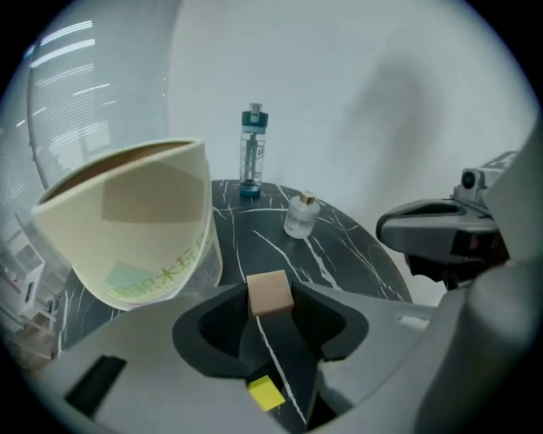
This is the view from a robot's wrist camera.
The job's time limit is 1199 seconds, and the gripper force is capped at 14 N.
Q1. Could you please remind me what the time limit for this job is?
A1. 1199 seconds

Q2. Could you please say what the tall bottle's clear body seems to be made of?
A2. Clear plastic or glass

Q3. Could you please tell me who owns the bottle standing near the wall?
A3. I'm afraid the photo can't tell me who owns it.

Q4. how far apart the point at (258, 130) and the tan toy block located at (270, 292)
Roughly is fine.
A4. 0.35 meters

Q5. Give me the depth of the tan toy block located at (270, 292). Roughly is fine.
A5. 0.10 meters

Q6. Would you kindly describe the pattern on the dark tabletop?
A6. White, marble-like veins

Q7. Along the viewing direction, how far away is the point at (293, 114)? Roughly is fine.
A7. 0.44 meters

